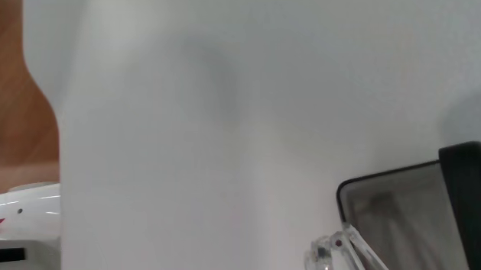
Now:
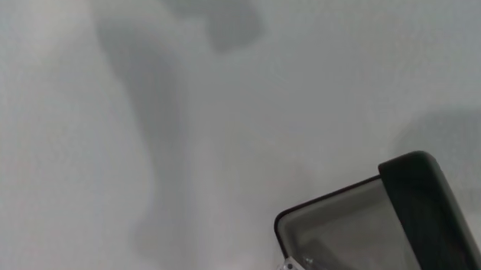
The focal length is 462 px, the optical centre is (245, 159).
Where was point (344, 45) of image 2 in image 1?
[388, 45]
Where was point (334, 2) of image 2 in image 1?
[378, 5]
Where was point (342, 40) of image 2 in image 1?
[386, 40]
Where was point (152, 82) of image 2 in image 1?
[212, 85]
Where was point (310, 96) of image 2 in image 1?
[356, 94]
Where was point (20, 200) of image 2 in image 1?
[101, 191]
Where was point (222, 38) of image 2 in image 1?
[273, 42]
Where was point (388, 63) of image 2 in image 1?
[430, 61]
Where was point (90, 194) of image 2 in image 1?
[160, 184]
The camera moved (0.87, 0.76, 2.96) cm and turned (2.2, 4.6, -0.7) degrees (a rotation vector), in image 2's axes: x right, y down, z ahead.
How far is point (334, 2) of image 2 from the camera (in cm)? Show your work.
Same point in image 1: (378, 5)
Lens distortion: small
Corrected for the turn = (378, 5) rotated by (-2.2, -4.6, 0.7) degrees = (339, 29)
Shift in y = 29 - 2 = 27 px
Pixels from centre = 29 - 159 = -130 px
Depth = (focal length * move down - pixels from centre * move ahead) / shift = (462 * 0.76 - (-130) * 2.96) / 27 = (351.12 - (-384.8)) / 27 = 735.92 / 27 = 27.3 cm
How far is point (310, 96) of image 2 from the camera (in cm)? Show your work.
Same point in image 1: (356, 94)
Lens distortion: small
Corrected for the turn = (356, 94) rotated by (-2.2, -4.6, 0.7) degrees = (318, 114)
Shift in y = 114 - 96 = 18 px
Pixels from centre = 114 - 159 = -45 px
Depth = (focal length * move down - pixels from centre * move ahead) / shift = (462 * 0.76 - (-45) * 2.96) / 18 = (351.12 - (-133.2)) / 18 = 484.32 / 18 = 26.9 cm
